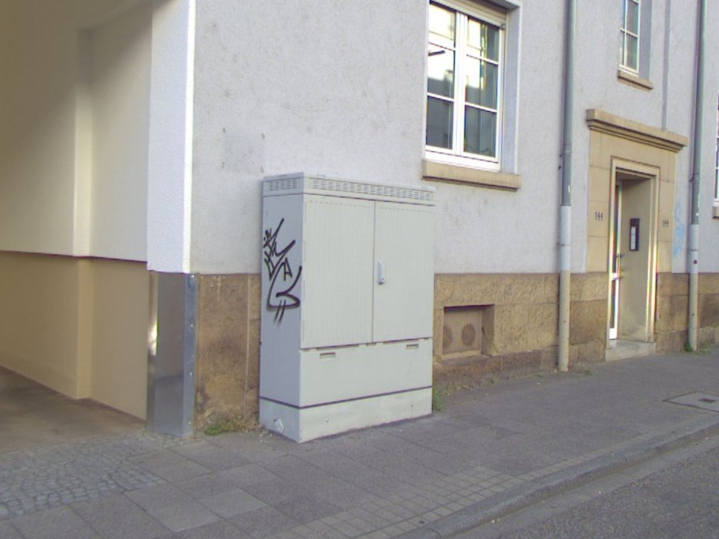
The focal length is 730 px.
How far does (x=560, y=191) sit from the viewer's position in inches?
327

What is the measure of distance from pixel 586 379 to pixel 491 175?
230 centimetres

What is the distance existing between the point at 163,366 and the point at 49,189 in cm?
245

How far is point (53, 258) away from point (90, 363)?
108cm

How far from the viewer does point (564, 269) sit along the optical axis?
27.1 feet

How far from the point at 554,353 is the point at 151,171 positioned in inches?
198

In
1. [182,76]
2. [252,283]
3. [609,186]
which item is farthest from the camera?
[609,186]

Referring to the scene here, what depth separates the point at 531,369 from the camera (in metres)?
7.94

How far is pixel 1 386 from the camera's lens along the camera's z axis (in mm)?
6635

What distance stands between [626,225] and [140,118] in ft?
23.6

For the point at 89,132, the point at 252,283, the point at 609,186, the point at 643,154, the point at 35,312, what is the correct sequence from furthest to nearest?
the point at 643,154, the point at 609,186, the point at 35,312, the point at 89,132, the point at 252,283

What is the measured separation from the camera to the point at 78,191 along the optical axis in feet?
20.4

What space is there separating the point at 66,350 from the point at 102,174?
1.60 m

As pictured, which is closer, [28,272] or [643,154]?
[28,272]

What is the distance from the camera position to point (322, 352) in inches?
207

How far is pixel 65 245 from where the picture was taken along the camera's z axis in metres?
6.35

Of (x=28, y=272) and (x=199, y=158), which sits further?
(x=28, y=272)

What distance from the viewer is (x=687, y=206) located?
34.9 ft

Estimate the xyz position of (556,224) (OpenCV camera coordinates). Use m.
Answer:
(2.24, -0.49, 8.27)

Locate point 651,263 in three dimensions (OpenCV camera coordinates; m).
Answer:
(4.01, -0.07, 9.99)

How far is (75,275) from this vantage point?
6407mm

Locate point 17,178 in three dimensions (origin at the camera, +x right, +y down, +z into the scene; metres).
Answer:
(-3.39, -0.87, 7.27)
